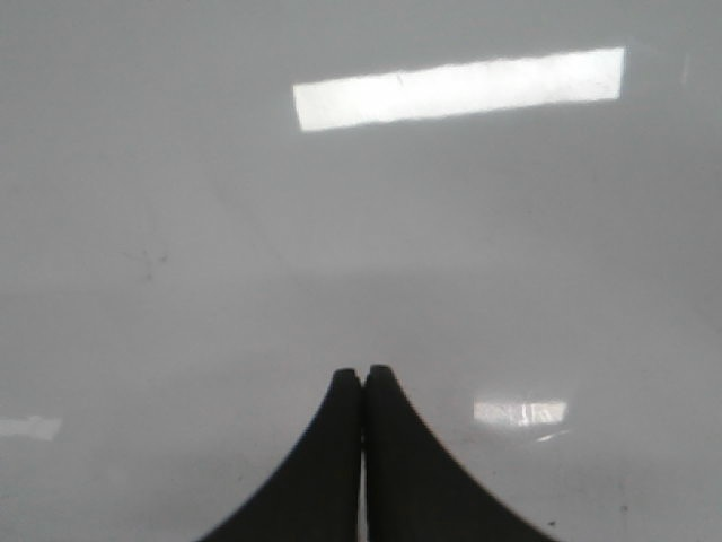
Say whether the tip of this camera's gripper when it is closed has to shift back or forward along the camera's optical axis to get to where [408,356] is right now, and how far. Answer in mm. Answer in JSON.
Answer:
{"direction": "forward", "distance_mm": 78}

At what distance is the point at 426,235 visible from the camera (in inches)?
7.95

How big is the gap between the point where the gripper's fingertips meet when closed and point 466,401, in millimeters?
81

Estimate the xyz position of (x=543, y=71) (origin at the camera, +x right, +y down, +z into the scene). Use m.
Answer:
(0.066, -0.070, 0.208)

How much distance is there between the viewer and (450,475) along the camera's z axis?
2.94 inches

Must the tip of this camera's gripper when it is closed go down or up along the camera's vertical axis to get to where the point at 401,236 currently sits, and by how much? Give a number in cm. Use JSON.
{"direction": "up", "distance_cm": 4.0}

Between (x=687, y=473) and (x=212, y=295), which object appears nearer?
(x=687, y=473)

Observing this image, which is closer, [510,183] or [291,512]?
[291,512]

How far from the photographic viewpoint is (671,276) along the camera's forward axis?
18.6 centimetres

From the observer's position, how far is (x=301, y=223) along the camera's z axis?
0.700 feet

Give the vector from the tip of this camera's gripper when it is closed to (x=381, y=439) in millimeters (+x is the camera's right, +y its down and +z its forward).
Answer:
(2, -4, -33)

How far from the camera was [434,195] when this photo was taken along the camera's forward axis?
20.5 cm

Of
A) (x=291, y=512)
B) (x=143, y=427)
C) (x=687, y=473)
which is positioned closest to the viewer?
(x=291, y=512)

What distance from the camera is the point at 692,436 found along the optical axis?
176mm

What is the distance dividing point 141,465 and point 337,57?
176 millimetres

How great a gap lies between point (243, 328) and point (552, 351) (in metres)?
0.111

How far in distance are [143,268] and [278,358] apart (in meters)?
0.068

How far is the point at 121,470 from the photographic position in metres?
0.209

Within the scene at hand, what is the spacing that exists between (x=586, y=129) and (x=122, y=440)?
0.207 m

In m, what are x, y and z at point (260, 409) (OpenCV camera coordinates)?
(-0.038, 0.055, 0.202)

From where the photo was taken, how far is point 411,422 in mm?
89

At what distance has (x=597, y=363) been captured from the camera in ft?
0.605

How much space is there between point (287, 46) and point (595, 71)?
4.82 inches

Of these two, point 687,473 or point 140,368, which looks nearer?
point 687,473

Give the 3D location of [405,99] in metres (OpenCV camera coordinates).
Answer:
(0.016, -0.062, 0.216)

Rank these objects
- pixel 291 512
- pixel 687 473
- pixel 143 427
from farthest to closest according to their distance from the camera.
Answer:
pixel 143 427
pixel 687 473
pixel 291 512

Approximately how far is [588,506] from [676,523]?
0.026 metres
